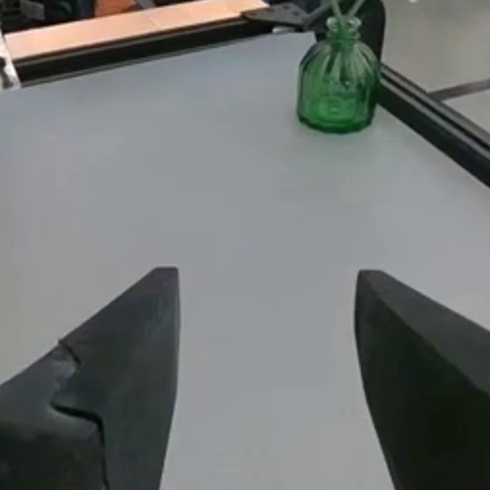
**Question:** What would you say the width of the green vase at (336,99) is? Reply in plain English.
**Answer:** roughly 0.062 m

